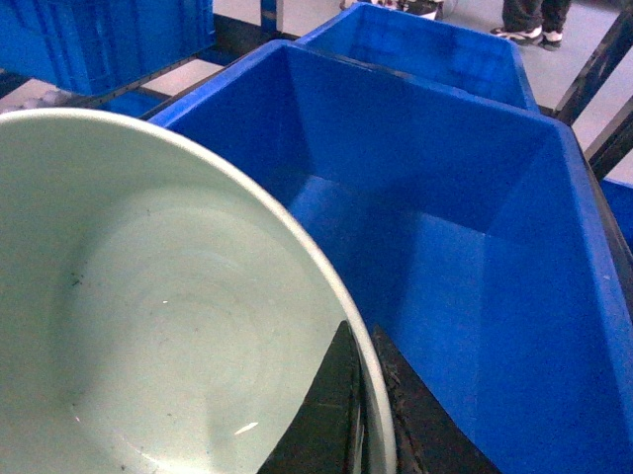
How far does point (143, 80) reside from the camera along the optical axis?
0.768 metres

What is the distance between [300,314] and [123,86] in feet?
2.535

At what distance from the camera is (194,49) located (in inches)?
35.70

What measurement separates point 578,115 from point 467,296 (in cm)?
55.0

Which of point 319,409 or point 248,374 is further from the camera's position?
point 248,374

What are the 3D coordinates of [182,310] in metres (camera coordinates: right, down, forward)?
(-0.042, 0.019, 0.116)

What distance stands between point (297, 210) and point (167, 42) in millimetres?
546

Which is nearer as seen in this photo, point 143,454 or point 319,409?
point 319,409

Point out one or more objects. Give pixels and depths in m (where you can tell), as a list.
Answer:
- big blue crate (445,197)
- green bowl (149,316): 0.117 m

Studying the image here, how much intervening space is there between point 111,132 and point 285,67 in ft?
1.541

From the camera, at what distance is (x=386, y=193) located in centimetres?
57.1

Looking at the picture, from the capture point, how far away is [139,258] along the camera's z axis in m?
0.113

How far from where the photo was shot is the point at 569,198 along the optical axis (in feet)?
1.138

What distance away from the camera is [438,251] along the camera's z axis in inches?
20.10

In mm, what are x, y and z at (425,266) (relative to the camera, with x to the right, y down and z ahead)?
(125, 25, 489)

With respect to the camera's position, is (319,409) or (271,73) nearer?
(319,409)

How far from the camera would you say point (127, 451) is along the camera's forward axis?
116 millimetres

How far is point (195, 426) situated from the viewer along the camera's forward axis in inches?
4.56
